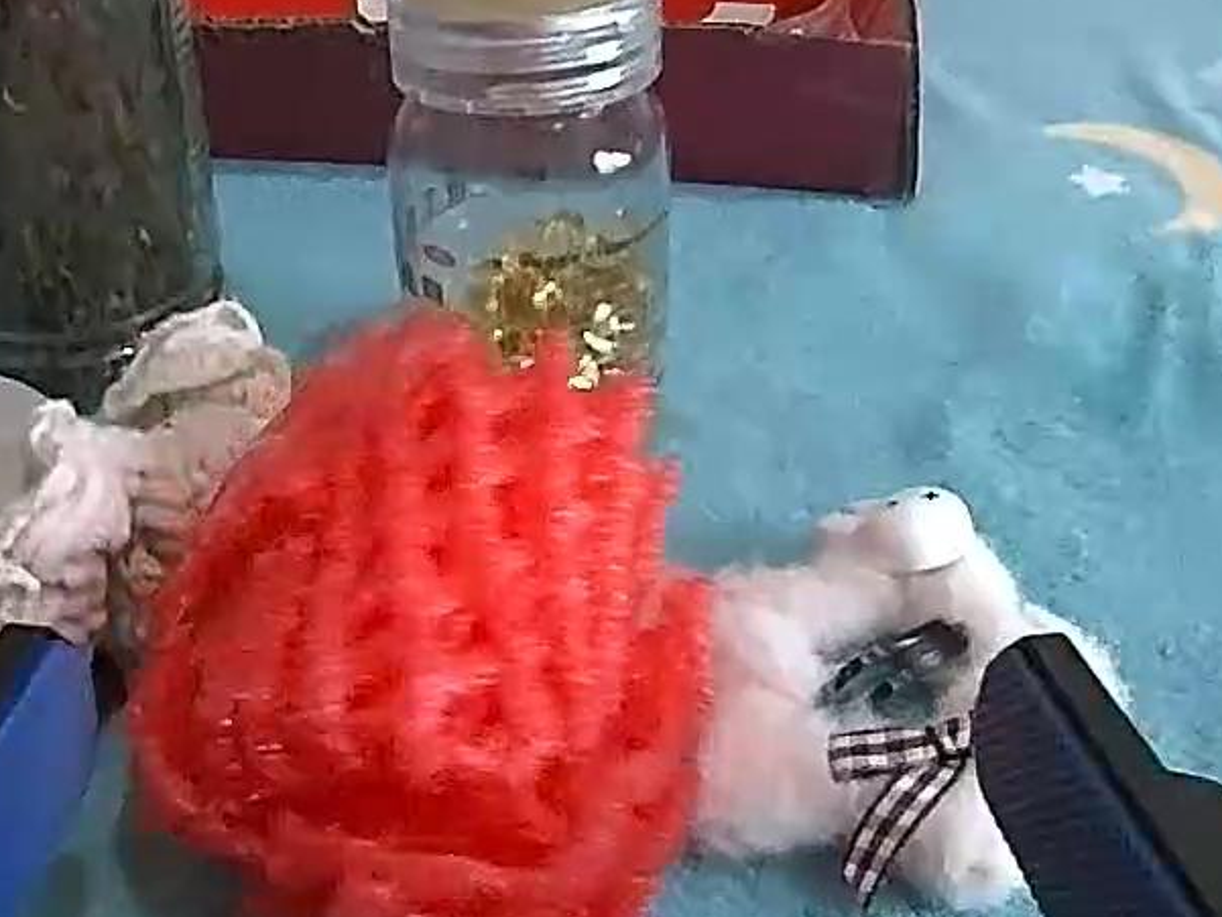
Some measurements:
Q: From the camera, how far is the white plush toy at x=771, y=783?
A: 13.9 cm.
